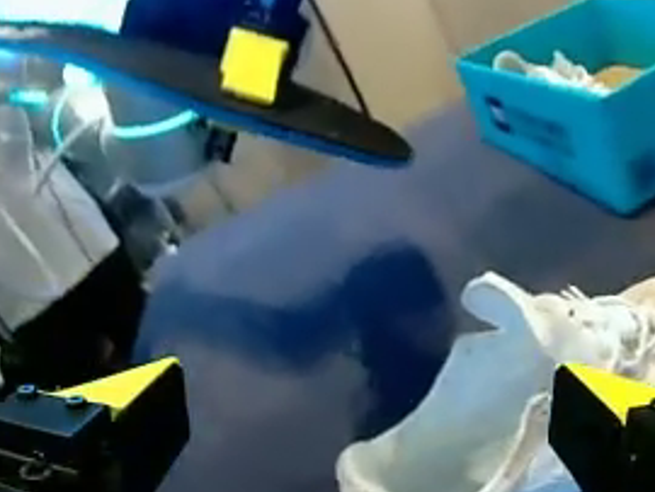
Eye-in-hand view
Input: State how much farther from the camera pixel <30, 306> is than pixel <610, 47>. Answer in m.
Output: about 0.49 metres
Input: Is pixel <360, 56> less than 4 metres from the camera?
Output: yes
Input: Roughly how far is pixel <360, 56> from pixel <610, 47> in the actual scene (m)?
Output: about 1.37 metres
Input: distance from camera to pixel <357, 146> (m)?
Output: about 0.19 metres
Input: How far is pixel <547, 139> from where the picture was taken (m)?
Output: about 0.56 metres
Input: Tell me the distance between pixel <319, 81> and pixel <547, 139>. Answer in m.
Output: about 1.55 metres
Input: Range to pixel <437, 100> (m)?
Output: about 2.27 metres
